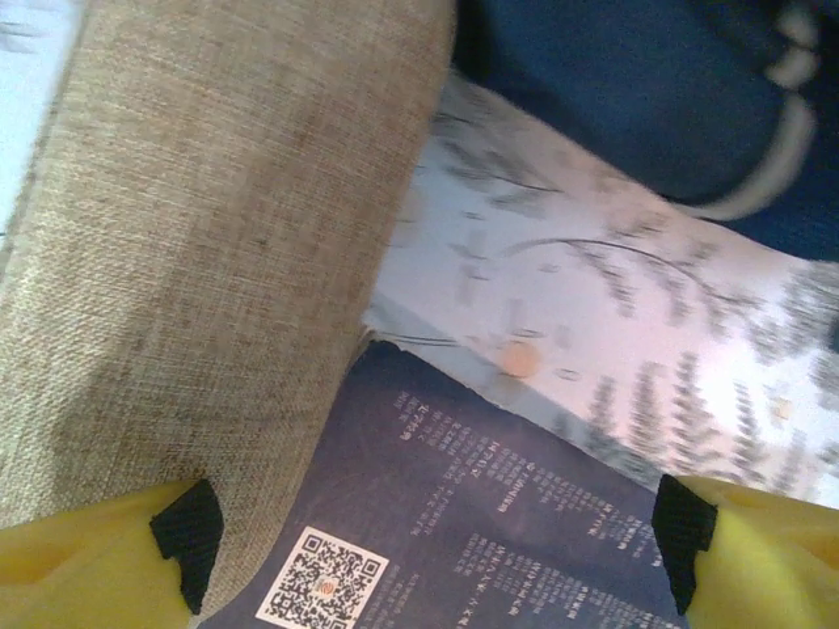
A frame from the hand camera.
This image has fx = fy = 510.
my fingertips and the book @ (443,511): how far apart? ~5 cm
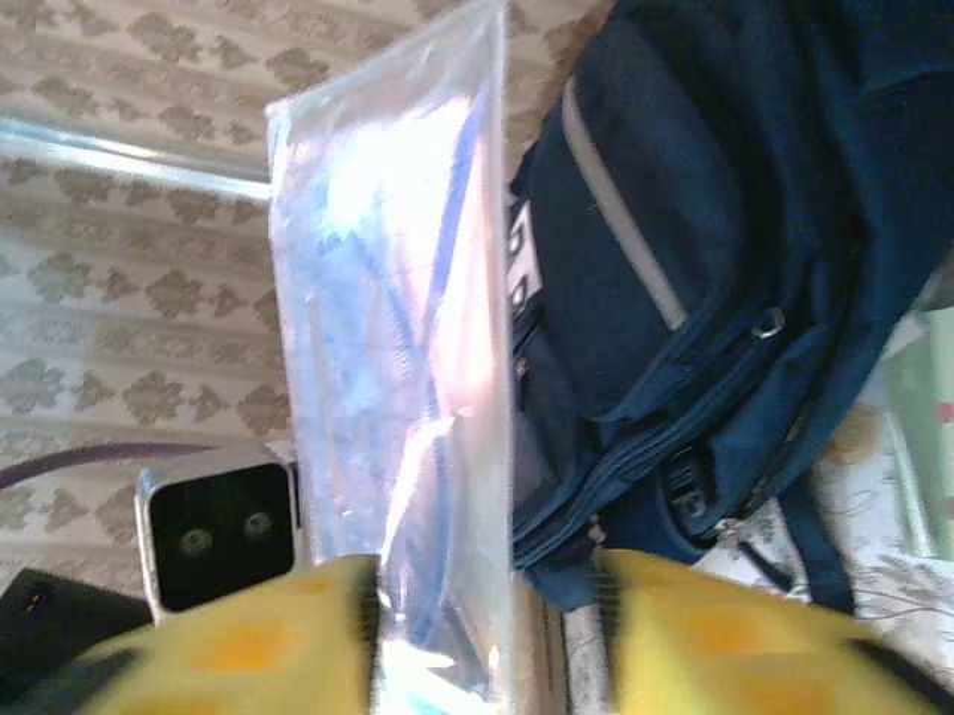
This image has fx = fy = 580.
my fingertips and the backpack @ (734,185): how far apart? ~22 cm
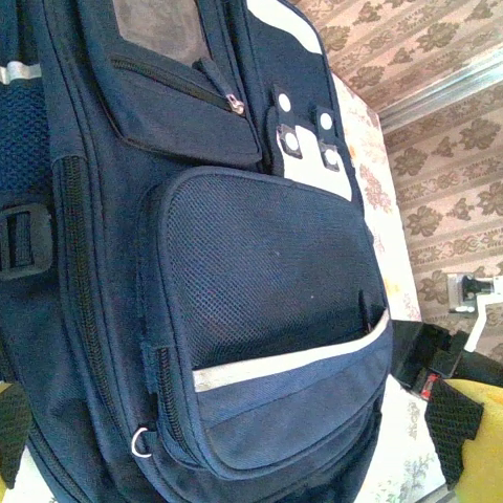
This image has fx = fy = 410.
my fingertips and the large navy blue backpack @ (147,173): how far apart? ~14 cm
